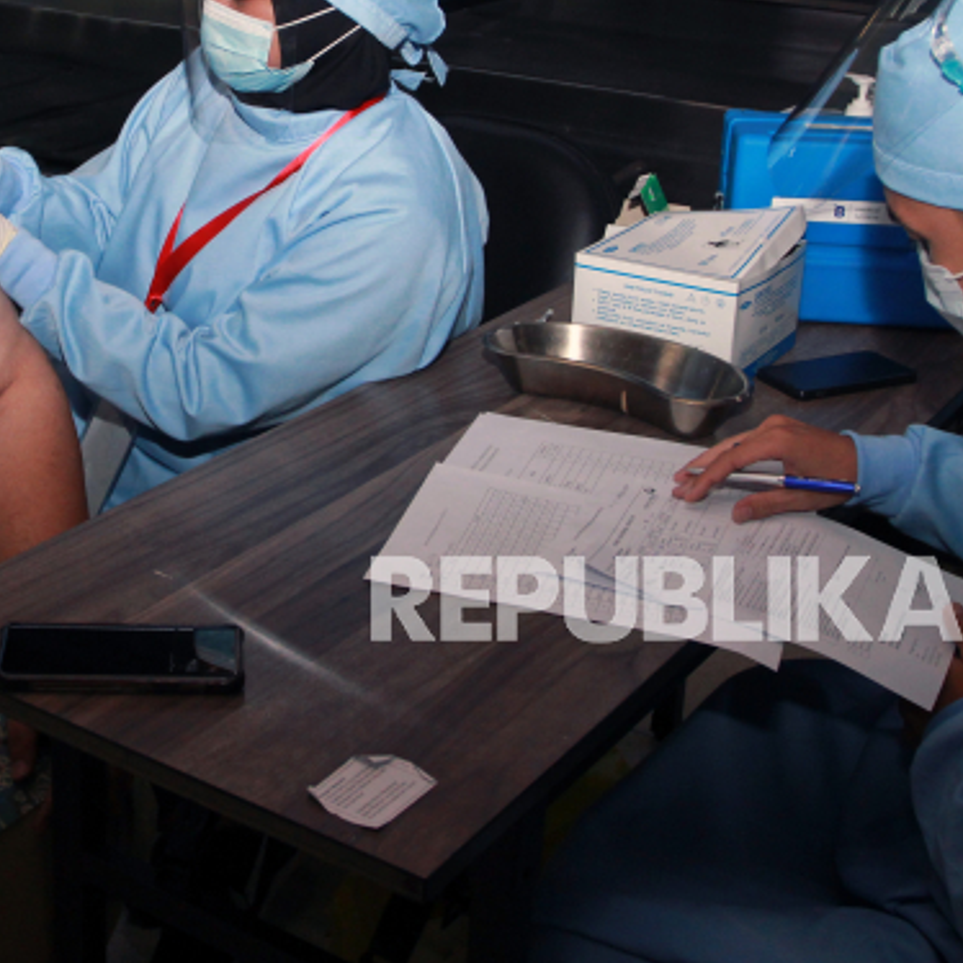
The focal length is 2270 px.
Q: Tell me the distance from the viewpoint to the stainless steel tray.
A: 5.6ft
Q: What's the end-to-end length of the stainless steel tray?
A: 0.7ft
